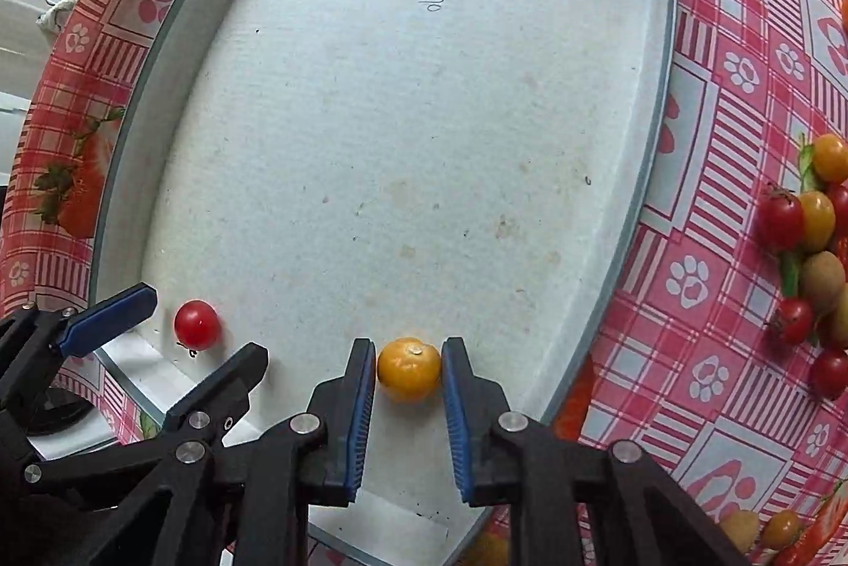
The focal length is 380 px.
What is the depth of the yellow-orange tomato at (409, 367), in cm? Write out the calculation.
Actual size ≈ 2.1 cm
Edges: (409, 337), (409, 402)
Size in pixels = 402 - 337 = 65 px
Distance = focal length · actual size / size in pixels = 380 · 2.1 / 65 = 12.3 cm
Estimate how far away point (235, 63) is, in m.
0.16
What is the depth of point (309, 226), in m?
0.15
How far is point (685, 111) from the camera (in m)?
0.11
